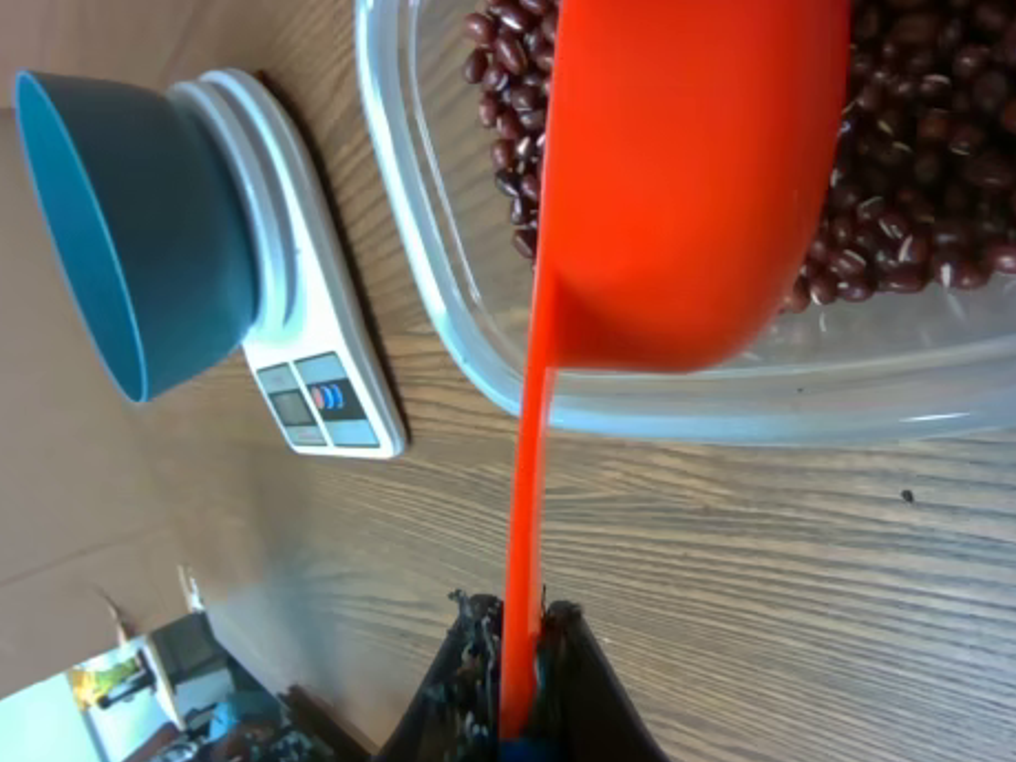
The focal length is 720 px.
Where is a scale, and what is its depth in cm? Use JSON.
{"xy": [308, 345], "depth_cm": 38.7}
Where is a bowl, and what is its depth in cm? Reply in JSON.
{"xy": [135, 191], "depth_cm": 30.1}
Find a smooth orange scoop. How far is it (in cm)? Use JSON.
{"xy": [701, 62], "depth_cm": 8.4}
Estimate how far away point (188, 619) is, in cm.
110.9
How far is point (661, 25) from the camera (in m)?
0.083
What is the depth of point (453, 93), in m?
0.264
